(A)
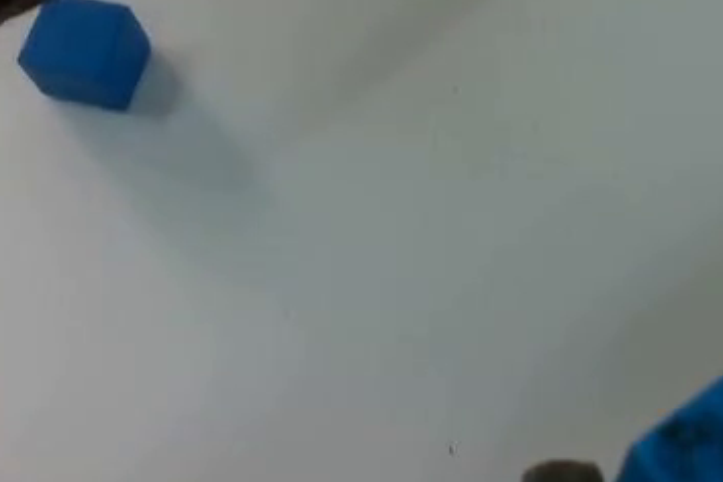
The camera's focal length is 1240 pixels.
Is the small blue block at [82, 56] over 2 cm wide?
yes
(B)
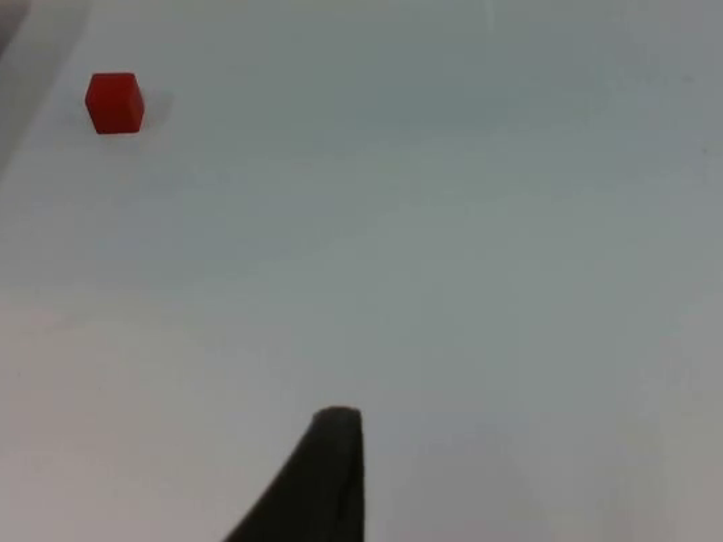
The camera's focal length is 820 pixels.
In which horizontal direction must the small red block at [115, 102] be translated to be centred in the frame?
right
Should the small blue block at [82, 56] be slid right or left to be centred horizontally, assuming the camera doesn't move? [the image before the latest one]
right
